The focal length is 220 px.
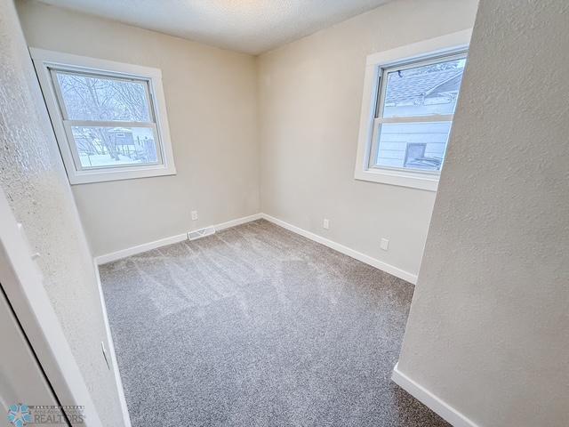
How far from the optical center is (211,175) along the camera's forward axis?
3.13 metres

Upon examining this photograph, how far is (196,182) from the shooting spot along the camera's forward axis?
9.90 feet

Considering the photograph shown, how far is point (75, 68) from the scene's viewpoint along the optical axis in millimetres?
2076

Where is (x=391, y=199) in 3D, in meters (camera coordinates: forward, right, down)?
(2.21, 1.05, -0.14)

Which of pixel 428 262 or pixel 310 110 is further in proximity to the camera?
pixel 310 110

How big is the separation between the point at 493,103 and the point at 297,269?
6.54 ft

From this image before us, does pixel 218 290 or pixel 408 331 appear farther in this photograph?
pixel 218 290

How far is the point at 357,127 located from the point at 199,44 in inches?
82.4

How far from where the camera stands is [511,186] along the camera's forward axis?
2.57 ft

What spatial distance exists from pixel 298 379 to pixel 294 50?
320 cm

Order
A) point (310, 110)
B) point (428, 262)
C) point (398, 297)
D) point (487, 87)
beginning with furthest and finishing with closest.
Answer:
point (310, 110) → point (398, 297) → point (428, 262) → point (487, 87)

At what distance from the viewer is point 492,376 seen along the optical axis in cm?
96

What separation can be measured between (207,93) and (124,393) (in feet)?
9.72

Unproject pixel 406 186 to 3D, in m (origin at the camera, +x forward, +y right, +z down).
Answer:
(2.06, 1.12, -0.25)

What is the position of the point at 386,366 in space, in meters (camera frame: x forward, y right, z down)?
(1.41, 0.64, 0.96)

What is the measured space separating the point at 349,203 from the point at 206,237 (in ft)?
6.54

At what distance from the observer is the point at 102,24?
2.07 metres

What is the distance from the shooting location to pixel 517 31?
695mm

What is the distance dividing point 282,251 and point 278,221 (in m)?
0.85

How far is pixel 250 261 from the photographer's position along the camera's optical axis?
2574 millimetres

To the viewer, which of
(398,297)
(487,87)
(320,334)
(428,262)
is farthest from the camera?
(398,297)

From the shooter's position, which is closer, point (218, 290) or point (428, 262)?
point (428, 262)

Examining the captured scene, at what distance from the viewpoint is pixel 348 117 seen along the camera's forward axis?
2346mm
